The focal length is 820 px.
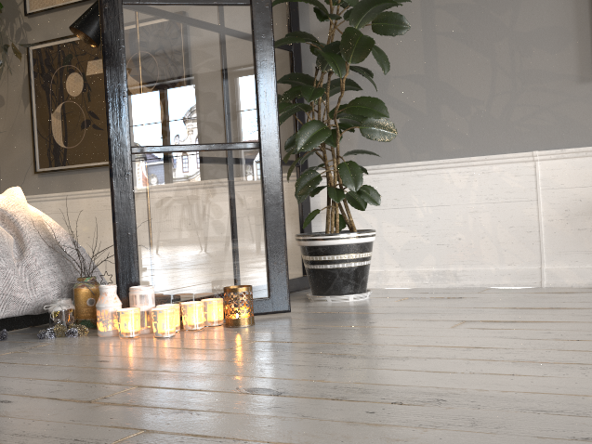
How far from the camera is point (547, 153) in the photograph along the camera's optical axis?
355cm

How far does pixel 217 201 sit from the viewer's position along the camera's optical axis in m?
3.12

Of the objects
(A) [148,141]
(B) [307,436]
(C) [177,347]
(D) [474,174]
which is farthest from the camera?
(D) [474,174]

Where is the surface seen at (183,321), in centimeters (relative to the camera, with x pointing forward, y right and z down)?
(291, -40, 35)

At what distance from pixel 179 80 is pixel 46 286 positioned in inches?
36.4

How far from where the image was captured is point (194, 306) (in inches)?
114

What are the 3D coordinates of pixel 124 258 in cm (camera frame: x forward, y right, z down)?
(303, -63, 13)

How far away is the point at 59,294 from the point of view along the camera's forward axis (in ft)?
10.4

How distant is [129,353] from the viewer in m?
2.51

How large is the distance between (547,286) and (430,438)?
2.36 m

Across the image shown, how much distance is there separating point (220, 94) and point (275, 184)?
1.31 feet

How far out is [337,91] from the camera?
3.83 meters

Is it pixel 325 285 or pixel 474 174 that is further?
pixel 474 174

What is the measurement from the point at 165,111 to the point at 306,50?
1315mm

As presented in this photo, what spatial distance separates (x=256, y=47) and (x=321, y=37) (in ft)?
3.50

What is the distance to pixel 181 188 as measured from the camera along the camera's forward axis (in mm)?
3085

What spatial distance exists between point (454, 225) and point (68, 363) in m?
2.02

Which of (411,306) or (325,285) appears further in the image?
(325,285)

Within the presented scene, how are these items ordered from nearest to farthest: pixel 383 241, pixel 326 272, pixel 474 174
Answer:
pixel 326 272 → pixel 474 174 → pixel 383 241

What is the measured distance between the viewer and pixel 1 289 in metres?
3.02

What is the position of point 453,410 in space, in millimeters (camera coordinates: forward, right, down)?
(1578, 304, 362)

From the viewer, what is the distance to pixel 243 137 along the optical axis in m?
3.14

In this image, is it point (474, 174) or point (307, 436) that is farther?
point (474, 174)
